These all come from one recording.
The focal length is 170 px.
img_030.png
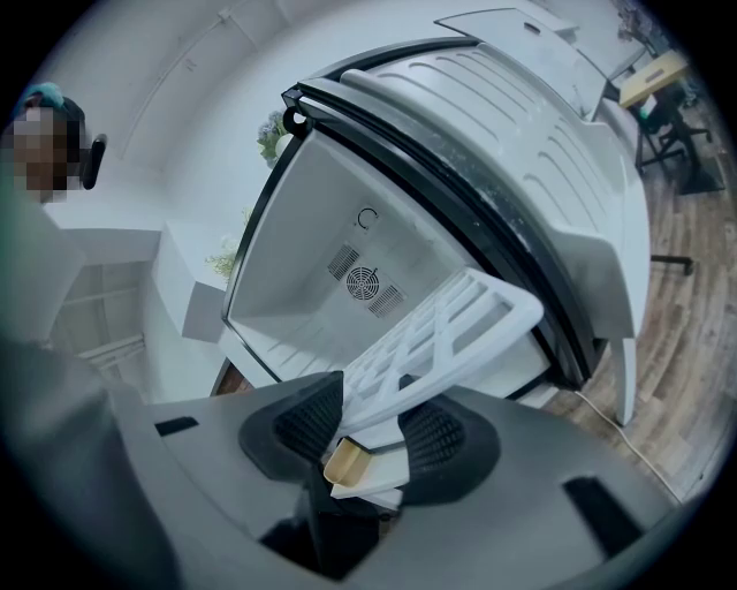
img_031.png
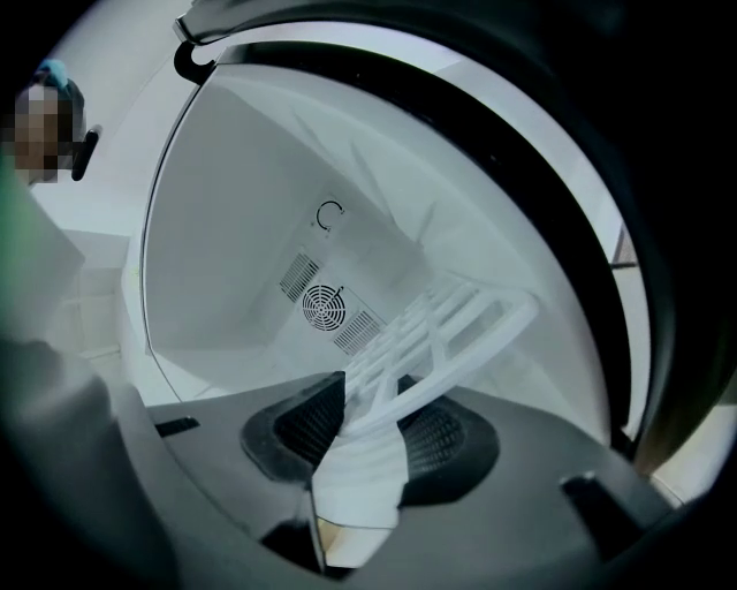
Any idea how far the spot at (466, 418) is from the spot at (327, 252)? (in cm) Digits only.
25.7
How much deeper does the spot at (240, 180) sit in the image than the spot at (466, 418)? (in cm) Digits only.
7.7
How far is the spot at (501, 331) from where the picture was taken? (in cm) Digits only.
6.0
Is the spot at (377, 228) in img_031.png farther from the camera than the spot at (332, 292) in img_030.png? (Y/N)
N
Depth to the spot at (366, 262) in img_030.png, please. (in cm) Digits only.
39.0
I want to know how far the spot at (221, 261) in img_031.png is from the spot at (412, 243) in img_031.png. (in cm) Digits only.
26.0
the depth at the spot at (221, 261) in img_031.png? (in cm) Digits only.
18.8
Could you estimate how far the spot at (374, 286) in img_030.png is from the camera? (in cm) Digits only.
39.7
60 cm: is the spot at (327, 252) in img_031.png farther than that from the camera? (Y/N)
N
